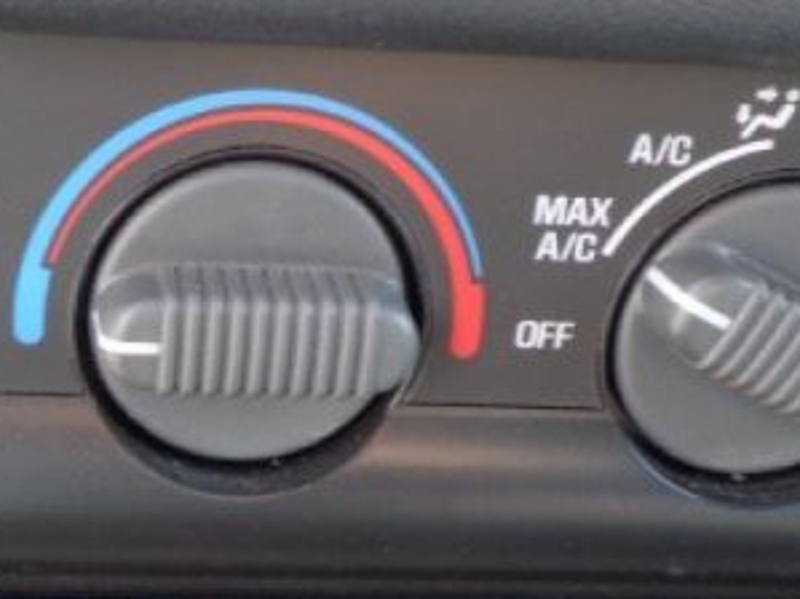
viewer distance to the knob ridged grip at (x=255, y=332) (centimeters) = 30.5
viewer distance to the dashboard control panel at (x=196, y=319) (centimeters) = 30.4
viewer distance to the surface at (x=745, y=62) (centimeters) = 30.9
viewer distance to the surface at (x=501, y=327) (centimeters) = 32.3
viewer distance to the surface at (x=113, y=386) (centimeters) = 31.5
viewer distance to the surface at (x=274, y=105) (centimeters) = 30.8
